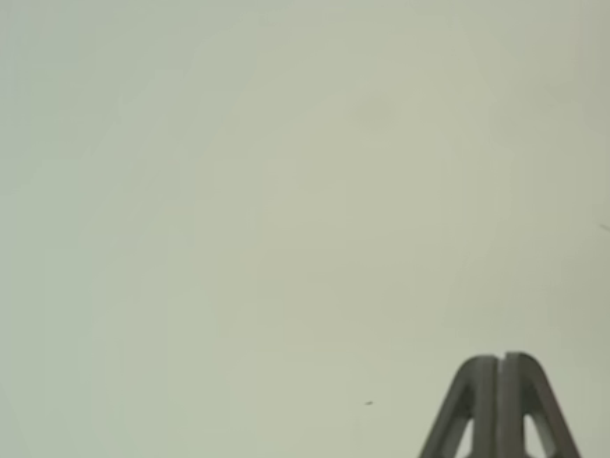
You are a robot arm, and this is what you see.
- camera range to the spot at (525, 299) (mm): 577
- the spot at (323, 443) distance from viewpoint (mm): 627
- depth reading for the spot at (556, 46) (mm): 556
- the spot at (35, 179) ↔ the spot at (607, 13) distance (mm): 469
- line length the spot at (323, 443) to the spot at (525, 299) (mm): 227
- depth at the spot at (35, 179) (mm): 627
